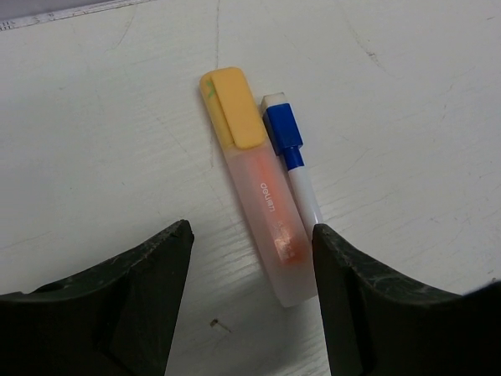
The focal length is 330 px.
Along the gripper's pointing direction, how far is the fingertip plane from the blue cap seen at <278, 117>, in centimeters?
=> Around 5.1 centimeters to go.
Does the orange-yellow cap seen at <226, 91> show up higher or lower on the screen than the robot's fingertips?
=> In the photo, the orange-yellow cap seen at <226, 91> appears higher than the robot's fingertips.
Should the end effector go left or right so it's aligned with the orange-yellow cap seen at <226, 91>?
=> Left.
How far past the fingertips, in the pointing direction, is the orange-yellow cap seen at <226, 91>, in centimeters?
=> Approx. 5.6 centimeters.
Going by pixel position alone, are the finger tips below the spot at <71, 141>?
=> Yes.
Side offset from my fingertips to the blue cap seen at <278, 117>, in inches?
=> 0.5 inches to the right, roughly.
